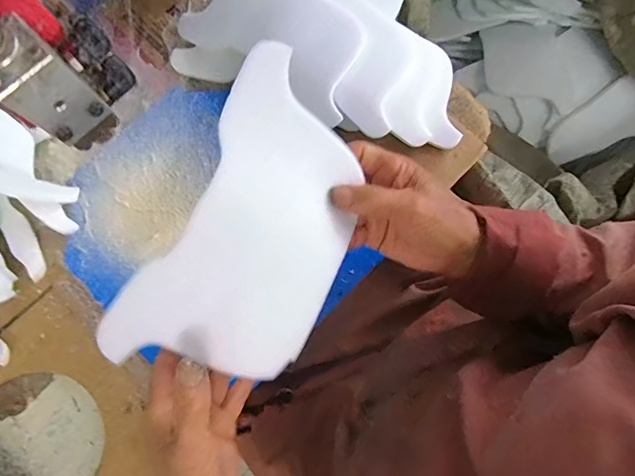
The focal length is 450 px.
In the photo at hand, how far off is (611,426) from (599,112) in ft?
2.270

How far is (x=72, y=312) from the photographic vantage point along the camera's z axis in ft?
1.670

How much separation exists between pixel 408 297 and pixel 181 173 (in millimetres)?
315

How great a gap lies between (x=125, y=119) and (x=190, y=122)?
0.084 metres

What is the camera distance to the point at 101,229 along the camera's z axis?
0.518m

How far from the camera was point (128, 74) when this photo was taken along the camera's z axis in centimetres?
28.9

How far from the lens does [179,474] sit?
0.290m

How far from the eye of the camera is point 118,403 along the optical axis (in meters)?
0.491

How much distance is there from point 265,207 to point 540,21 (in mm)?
681

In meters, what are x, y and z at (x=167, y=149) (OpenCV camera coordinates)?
(-0.178, -0.106, 0.538)

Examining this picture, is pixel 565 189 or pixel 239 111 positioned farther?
pixel 565 189

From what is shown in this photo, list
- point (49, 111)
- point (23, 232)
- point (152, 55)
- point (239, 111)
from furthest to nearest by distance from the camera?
point (152, 55)
point (23, 232)
point (239, 111)
point (49, 111)

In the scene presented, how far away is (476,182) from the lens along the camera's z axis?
65.3cm

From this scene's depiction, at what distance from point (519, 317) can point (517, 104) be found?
1.506 feet

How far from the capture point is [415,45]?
541 millimetres

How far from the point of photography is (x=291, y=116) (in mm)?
326

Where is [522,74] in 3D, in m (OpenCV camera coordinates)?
(0.338, -0.270, 0.741)

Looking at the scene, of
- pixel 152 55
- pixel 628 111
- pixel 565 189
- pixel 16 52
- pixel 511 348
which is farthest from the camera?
pixel 628 111

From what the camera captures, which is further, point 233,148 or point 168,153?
point 168,153

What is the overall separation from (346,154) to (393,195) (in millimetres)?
48

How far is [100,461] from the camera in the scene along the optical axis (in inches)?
18.96

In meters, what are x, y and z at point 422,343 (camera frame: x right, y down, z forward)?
(0.112, 0.112, 0.484)

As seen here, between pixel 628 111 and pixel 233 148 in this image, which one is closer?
pixel 233 148
